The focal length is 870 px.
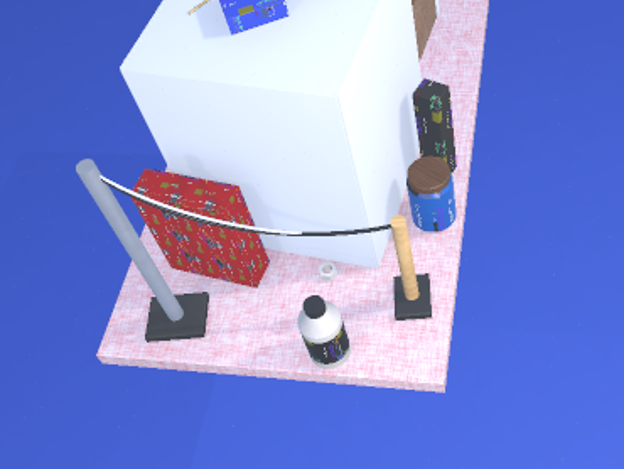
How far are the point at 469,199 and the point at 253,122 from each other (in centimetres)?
149.4

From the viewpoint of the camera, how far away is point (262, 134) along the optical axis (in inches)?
45.91

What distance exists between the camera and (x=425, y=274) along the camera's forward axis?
1312 millimetres

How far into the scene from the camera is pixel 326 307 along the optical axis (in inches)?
47.06

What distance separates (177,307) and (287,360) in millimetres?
187

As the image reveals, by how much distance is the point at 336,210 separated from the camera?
1256mm

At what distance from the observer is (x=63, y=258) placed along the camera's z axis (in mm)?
2708

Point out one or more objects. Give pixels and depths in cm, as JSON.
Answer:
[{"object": "jar", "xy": [430, 194], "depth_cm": 129.5}, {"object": "bottle", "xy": [324, 333], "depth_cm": 119.4}, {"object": "box", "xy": [434, 122], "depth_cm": 131.7}]

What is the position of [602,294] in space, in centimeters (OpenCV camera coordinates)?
(76.9, 15.9, 228.0)

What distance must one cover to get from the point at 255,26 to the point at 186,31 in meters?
0.097

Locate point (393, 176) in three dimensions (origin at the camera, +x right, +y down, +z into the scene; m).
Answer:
(0.127, -0.090, 1.348)

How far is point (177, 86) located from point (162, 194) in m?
0.184

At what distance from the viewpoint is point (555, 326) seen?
7.392 feet

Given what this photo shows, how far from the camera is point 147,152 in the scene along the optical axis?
290.8 cm

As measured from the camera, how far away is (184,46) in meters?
1.162
